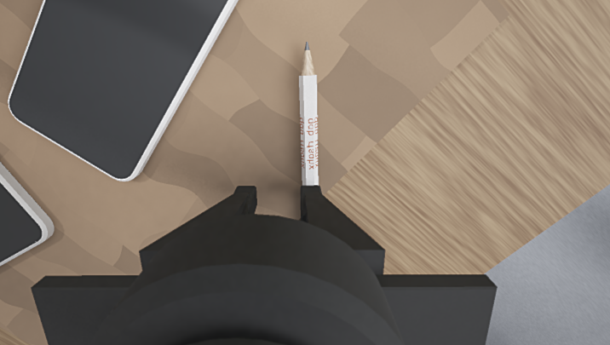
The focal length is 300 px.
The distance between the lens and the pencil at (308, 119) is 6 inches.
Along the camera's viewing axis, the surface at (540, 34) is 6 inches out.
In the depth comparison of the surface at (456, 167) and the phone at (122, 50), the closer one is the phone at (122, 50).
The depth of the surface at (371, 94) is 6 inches.
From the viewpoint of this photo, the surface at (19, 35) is 6 inches away.
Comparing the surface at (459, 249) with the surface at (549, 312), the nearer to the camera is the surface at (459, 249).
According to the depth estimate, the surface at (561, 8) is 6 inches from the camera.
